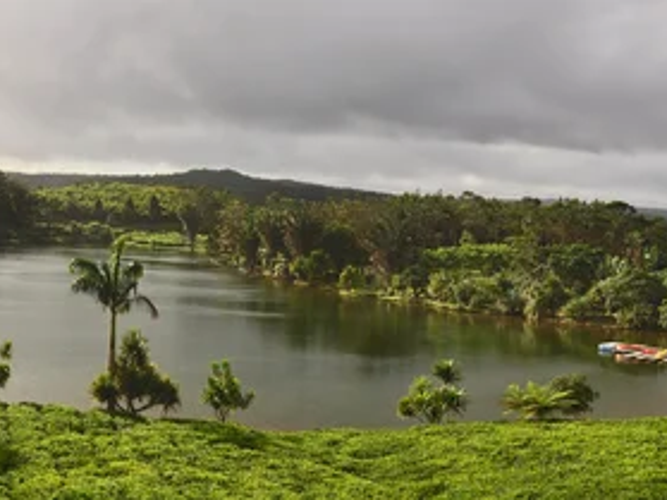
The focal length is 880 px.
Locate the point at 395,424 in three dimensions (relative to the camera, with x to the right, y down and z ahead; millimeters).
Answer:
(3006, 8352, 42175)

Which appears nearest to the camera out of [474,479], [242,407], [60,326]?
[474,479]

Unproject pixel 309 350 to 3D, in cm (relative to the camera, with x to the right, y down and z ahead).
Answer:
(-163, 709, 6264)

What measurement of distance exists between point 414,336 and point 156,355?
23.2m

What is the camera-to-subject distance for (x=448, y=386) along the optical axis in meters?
42.2

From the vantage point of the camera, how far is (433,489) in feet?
86.3

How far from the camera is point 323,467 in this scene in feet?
97.4

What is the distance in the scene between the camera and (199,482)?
1038 inches

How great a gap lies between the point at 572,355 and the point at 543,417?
25.3 metres

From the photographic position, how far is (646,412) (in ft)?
150

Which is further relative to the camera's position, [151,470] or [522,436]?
[522,436]

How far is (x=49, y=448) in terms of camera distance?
29.8 metres

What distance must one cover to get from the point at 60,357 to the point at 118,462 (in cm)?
2875

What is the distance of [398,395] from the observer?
1909 inches

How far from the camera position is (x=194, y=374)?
5193cm

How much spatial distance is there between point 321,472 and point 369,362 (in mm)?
30201

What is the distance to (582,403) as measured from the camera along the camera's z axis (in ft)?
134

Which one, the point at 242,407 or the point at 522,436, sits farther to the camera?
the point at 242,407

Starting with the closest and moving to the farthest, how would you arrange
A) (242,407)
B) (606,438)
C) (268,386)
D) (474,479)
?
(474,479) < (606,438) < (242,407) < (268,386)

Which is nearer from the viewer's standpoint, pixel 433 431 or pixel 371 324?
pixel 433 431

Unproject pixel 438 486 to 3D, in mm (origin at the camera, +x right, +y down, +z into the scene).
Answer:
(3194, 7148, 26537)

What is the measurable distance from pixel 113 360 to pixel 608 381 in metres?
30.7

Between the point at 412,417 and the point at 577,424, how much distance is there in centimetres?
863
